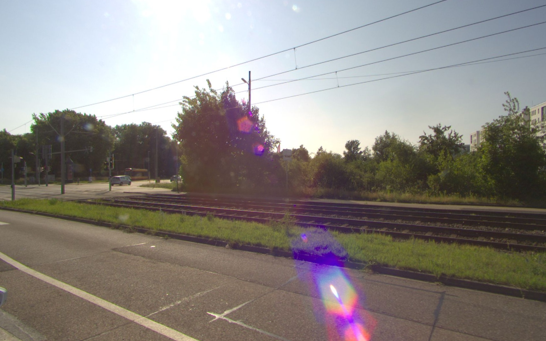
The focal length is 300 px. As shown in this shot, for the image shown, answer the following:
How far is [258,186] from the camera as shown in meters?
28.0

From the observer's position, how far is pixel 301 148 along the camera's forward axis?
4925 cm

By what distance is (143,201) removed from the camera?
2014 centimetres

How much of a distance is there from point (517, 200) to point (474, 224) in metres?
9.04

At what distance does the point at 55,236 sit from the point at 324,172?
786 inches

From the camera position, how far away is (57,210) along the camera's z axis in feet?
40.6

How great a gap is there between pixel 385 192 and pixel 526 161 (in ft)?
25.5

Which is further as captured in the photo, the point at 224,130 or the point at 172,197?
the point at 224,130

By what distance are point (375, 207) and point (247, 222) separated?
23.6 ft

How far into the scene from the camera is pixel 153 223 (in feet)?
29.5

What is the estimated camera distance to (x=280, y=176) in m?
27.0

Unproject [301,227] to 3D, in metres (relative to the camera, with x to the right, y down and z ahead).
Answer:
(0.90, 1.72, 9.59)

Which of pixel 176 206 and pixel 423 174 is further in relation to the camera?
pixel 423 174

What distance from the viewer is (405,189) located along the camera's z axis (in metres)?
21.1

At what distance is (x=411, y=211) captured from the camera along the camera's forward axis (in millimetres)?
13471

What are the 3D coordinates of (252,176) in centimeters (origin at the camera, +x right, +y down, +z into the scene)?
(-191, 59, 2897)

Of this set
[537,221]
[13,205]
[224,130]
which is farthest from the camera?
[224,130]

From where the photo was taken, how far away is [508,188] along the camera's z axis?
1689 cm

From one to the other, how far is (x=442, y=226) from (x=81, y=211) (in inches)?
522

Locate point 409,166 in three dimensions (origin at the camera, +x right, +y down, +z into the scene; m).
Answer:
(9.85, -0.30, 21.87)

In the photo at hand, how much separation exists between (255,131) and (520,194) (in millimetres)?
21648

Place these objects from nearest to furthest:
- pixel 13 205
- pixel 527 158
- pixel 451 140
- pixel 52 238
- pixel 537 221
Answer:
pixel 52 238 < pixel 537 221 < pixel 13 205 < pixel 527 158 < pixel 451 140

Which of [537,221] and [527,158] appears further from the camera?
[527,158]
